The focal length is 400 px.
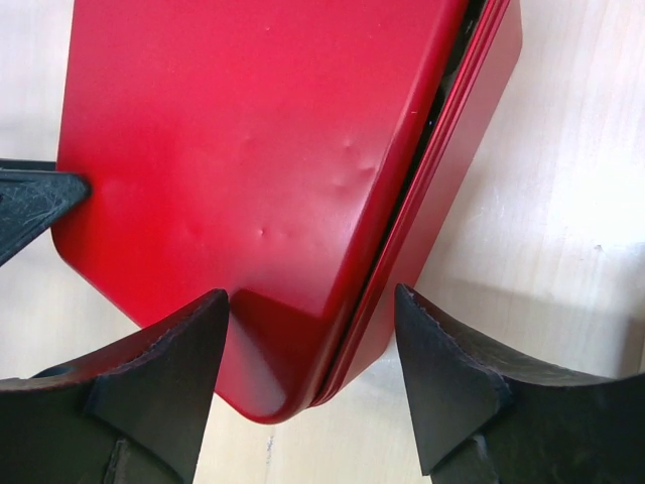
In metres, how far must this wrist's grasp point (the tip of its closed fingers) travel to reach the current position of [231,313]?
0.032

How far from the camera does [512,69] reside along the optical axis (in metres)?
0.160

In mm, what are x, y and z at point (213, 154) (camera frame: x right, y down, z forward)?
(-43, -35, 155)

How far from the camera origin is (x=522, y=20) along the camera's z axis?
16.2 centimetres

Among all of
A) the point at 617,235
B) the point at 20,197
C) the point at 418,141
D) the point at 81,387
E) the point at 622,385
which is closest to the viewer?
the point at 622,385

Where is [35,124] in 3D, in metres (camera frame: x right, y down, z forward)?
(-0.252, -0.105, 0.344)

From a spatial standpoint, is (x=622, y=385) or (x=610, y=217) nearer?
(x=622, y=385)

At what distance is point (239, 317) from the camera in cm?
15.2

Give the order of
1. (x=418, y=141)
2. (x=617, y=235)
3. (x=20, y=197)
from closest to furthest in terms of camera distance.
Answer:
(x=418, y=141), (x=617, y=235), (x=20, y=197)

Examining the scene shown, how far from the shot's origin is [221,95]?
0.499 feet

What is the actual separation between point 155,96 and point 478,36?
12.8 cm

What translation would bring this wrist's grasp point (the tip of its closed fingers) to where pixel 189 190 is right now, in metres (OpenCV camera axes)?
(-0.049, -0.041, 0.012)

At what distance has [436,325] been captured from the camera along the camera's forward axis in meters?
0.103

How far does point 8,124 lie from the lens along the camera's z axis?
1.204 ft

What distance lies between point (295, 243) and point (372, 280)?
2.9cm

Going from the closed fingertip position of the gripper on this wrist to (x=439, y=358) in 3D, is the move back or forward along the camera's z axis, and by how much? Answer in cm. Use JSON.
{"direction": "back", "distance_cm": 5.7}

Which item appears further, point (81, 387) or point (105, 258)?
point (105, 258)

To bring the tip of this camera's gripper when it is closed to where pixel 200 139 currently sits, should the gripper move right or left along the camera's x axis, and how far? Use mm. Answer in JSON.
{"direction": "left", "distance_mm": 44}

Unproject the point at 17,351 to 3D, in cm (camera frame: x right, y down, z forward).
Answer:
(-29.3, 10.2, 37.6)

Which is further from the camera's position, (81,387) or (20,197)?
(20,197)

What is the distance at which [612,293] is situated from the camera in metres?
0.151

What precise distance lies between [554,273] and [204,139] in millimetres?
151

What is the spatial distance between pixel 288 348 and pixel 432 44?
10.7 cm

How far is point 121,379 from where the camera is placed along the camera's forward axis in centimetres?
7.1

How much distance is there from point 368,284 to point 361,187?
33mm

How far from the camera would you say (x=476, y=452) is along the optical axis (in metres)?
0.071
